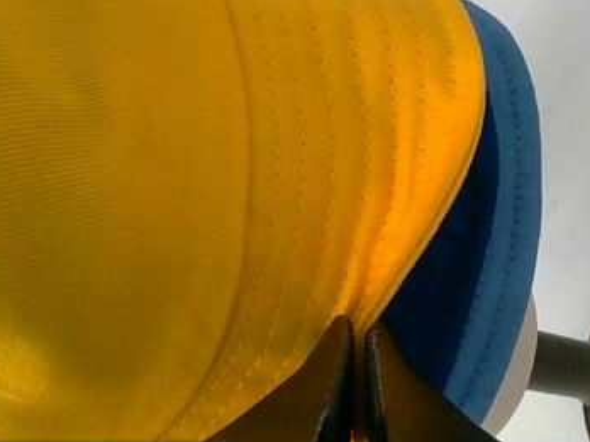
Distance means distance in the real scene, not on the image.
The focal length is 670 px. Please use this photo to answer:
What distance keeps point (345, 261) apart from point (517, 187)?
0.042 m

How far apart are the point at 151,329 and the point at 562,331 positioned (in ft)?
1.352

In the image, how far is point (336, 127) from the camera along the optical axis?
14.3 cm

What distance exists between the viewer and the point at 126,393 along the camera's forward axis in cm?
14.0

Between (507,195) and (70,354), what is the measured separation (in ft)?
0.316

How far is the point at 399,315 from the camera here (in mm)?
151

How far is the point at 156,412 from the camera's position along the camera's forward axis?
0.467 feet

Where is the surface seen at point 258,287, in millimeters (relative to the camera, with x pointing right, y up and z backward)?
(-8, -14, -144)

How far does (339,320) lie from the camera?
0.437ft

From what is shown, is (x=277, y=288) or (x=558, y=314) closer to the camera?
(x=277, y=288)

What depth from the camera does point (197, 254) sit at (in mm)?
141

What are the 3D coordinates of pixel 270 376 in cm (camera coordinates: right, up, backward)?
(-0.5, -3.4, -14.6)

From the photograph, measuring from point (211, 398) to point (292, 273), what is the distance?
0.033 meters

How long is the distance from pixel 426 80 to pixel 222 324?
0.068 metres

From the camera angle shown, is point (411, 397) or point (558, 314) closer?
point (411, 397)

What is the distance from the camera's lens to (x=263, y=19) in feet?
0.478

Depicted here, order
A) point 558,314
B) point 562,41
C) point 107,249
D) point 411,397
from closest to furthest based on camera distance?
point 411,397, point 107,249, point 558,314, point 562,41

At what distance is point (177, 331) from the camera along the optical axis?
0.141m

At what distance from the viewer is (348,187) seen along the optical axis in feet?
0.469

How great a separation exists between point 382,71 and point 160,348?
0.075 m

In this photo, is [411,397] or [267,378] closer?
[411,397]

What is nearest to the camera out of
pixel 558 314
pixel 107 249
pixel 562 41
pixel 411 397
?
pixel 411 397

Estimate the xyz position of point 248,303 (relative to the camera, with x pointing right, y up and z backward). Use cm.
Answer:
(-1.0, -1.8, -14.5)
